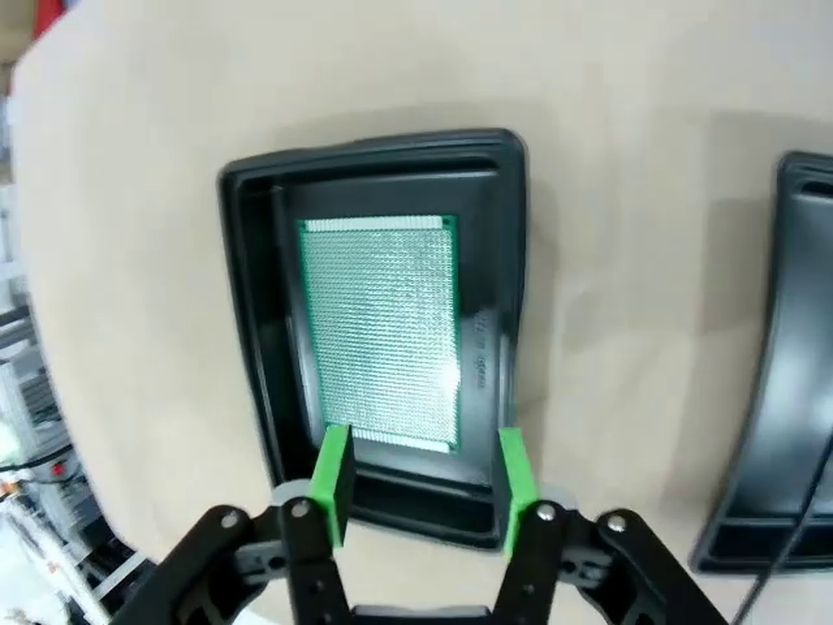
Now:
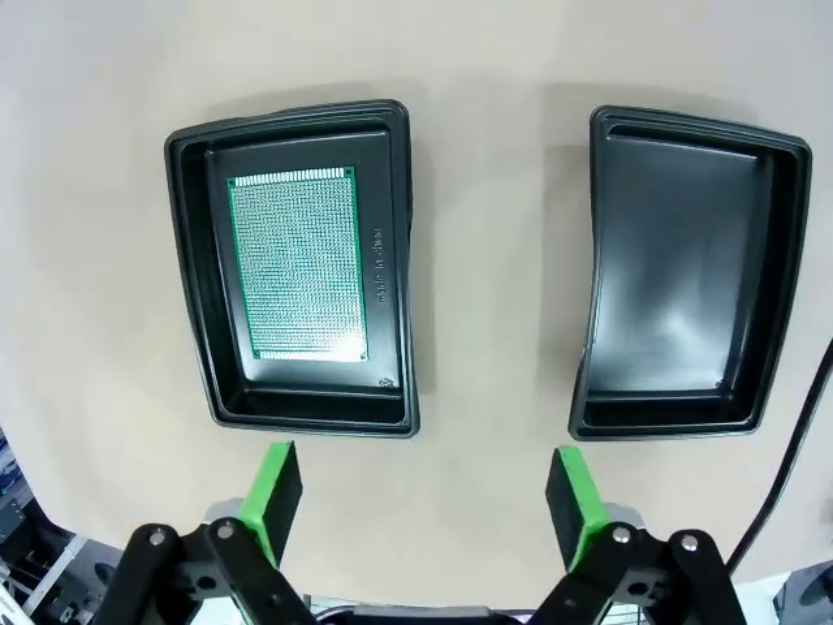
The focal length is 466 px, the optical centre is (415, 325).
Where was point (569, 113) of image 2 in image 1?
[739, 157]
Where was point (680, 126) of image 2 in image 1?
out of view
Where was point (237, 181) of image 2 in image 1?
[310, 225]
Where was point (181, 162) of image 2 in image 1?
[239, 198]
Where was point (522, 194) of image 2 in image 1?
[674, 265]
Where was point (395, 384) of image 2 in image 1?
[486, 485]
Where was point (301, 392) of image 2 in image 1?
[376, 475]
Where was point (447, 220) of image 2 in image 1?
[572, 293]
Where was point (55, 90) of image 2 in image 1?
[119, 102]
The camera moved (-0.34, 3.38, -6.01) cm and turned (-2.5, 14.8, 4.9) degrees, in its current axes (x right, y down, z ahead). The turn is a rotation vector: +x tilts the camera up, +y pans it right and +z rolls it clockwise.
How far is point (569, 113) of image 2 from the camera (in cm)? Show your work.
In image 1: (739, 157)
Lens distortion: too large to triangulate
Estimated depth ≈ 22.6 cm
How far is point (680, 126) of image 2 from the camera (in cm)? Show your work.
In image 1: out of view, so can't triangulate
Estimated depth ≈ 19.5 cm
